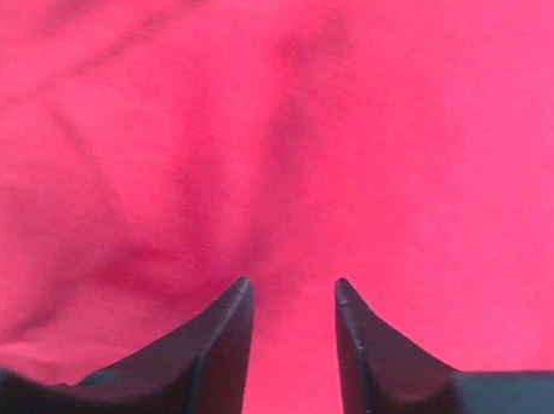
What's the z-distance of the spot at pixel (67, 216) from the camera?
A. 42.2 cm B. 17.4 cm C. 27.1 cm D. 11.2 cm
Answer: B.
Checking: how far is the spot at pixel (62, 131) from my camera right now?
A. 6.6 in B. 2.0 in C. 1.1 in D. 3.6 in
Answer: A.
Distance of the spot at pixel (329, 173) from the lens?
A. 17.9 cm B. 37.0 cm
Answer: A.
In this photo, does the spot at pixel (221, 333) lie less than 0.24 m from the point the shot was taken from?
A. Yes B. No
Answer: A.
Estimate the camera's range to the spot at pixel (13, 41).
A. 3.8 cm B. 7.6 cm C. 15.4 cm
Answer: C.
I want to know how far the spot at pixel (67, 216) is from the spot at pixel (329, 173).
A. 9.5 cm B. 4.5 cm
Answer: A.
